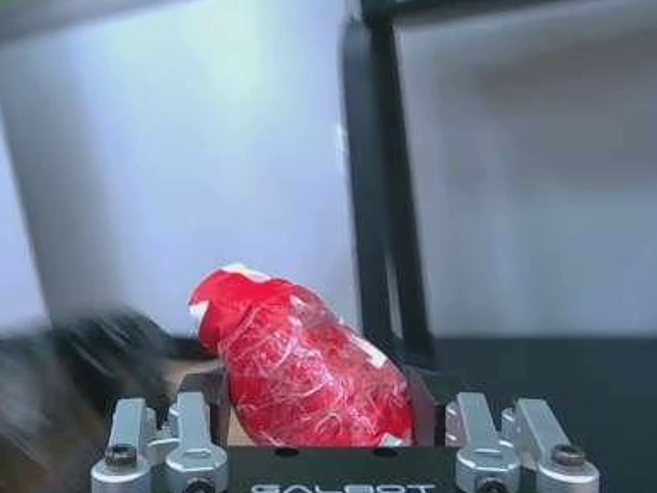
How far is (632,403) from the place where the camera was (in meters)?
0.824

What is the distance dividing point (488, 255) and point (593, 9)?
38.8cm

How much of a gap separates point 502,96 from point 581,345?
0.383 metres

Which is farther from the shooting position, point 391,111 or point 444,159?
point 444,159

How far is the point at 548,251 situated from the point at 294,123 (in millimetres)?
461

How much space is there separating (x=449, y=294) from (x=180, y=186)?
0.534 meters

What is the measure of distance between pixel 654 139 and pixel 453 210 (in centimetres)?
30.1

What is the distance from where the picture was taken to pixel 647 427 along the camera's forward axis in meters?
0.775

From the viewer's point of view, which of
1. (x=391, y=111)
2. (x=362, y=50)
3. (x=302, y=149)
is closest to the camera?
(x=362, y=50)

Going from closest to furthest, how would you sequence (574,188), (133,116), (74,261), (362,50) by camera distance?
1. (362,50)
2. (574,188)
3. (133,116)
4. (74,261)

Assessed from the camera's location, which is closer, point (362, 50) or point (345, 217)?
point (362, 50)

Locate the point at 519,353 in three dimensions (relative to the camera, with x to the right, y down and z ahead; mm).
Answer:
(275, 155, 986)

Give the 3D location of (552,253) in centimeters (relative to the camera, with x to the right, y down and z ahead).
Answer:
(34.2, 1.0, 104.7)

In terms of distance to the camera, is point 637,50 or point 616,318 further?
point 616,318

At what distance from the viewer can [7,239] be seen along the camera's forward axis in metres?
1.056

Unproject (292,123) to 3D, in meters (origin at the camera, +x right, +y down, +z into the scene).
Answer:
(-0.062, -0.210, 1.137)

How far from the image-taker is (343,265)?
1.175 meters

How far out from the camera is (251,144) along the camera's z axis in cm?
117.4

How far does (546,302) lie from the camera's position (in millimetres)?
1069

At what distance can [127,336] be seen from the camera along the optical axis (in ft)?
1.321

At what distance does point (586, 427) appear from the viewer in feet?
2.589

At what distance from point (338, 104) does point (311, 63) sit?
0.271ft

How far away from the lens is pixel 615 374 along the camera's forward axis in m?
0.892
